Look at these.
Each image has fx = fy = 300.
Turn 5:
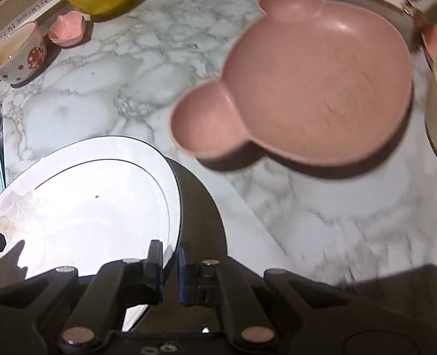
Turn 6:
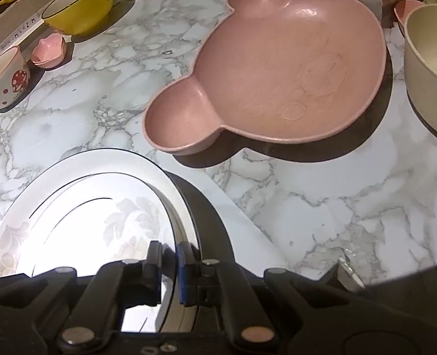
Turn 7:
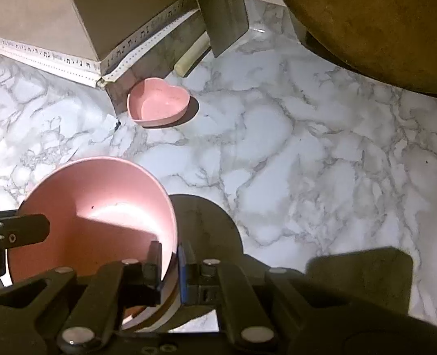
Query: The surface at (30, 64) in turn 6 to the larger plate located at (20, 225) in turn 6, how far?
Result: Approximately 0.389 meters.
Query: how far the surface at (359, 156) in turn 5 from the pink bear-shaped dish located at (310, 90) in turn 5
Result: Approximately 0.093 meters.
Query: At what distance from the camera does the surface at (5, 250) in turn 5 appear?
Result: Approximately 0.187 meters.
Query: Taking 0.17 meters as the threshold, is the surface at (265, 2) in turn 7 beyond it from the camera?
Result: Yes.
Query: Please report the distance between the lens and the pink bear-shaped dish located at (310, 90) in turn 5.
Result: Approximately 0.248 meters.
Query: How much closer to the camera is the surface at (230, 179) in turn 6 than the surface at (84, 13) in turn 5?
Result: 0.187 meters.
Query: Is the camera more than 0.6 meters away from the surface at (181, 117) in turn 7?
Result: No.
